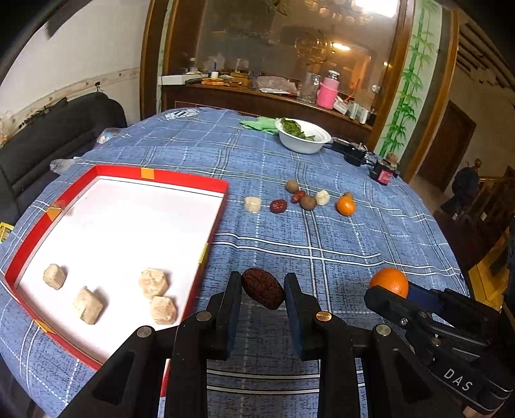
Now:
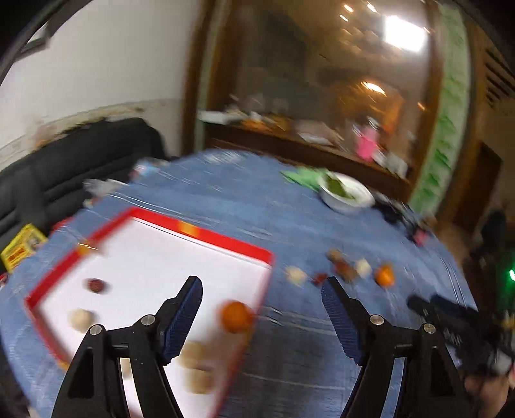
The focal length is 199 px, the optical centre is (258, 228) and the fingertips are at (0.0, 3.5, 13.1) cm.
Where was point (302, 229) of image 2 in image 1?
[259, 166]
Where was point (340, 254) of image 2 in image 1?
[298, 185]
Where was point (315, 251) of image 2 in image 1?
[273, 183]
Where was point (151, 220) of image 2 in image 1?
[113, 174]
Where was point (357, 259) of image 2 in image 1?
[317, 190]
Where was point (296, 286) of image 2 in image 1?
[255, 214]
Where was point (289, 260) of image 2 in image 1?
[247, 193]
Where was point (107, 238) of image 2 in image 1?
[73, 199]
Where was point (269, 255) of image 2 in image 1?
[226, 185]
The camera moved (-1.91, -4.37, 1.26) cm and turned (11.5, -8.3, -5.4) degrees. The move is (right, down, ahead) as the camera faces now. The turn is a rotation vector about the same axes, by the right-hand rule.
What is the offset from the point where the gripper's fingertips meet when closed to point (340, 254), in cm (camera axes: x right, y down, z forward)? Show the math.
In image 1: (298, 185)
Lens distortion: too large to triangulate
Depth by eye ≈ 30.6 cm
Right of the camera ≈ 13.5 cm
Down from the camera ≈ 4.2 cm
From the fingertips = (right, down, depth) - fingertips = (13.5, 4.2, 30.6) - (0.0, 3.5, 13.1) = (13.5, 0.7, 17.5) cm
Between the fingers? no
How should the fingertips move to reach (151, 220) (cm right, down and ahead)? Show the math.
In image 1: (113, 174)
Lens distortion: too large to triangulate
Depth by eye ≈ 30.1 cm
Right of the camera ≈ -18.1 cm
Down from the camera ≈ -1.3 cm
From the fingertips = (right, down, depth) - fingertips = (-18.1, -1.3, 30.1) - (0.0, 3.5, 13.1) = (-18.1, -4.8, 17.0) cm
Between the fingers? no
